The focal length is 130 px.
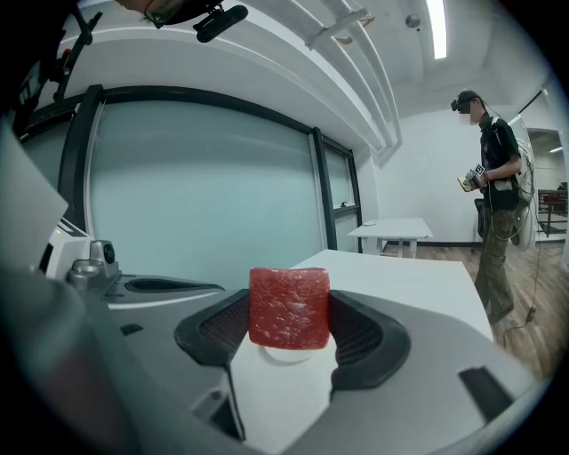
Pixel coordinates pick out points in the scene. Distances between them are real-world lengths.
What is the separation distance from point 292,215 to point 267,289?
99.3 cm

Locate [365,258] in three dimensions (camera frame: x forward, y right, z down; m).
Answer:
(0.523, 0.343, 0.137)

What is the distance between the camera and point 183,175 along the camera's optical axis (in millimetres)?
560

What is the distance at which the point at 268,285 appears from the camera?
9.4 cm

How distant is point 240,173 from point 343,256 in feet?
2.422

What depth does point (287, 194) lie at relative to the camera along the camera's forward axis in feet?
3.394

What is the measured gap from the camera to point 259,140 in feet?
2.787

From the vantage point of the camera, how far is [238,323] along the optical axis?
0.250 ft

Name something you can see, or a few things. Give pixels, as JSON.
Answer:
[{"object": "person", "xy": [492, 199]}, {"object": "glass wall", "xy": [196, 195]}, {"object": "plate", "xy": [286, 356]}]

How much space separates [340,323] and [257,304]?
6.0cm

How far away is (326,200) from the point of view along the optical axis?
4.054ft

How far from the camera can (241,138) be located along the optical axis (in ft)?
2.489

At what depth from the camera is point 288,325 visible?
0.083 meters

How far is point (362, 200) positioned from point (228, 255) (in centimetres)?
191.9

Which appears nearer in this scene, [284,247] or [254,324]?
[254,324]

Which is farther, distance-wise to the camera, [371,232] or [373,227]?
[373,227]

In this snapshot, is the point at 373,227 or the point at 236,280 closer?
the point at 236,280

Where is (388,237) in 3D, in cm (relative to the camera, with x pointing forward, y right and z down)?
(79.1, 69.5, 7.8)
